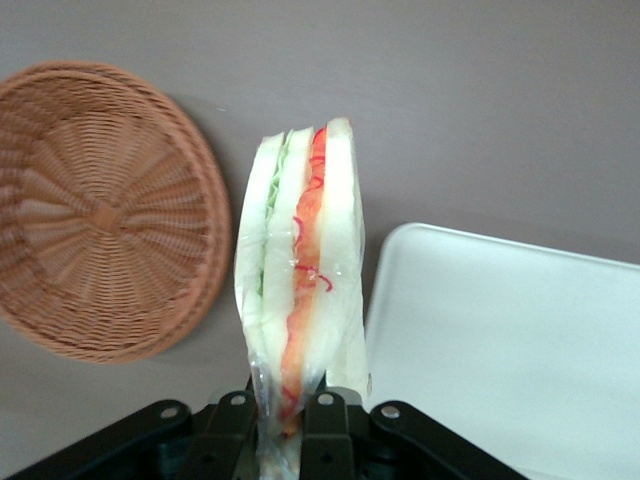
At which pixel can you see a sandwich, and how far away, in m? -> 300,290, 0.14 meters
